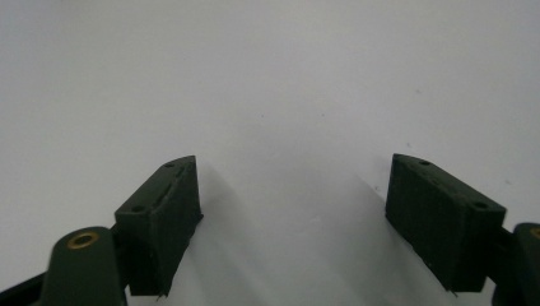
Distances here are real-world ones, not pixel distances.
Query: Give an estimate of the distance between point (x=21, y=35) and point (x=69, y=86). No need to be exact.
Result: It's about 5 centimetres.
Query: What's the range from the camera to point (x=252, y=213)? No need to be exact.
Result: 10 centimetres from the camera.
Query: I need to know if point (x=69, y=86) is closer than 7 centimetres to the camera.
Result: Nope
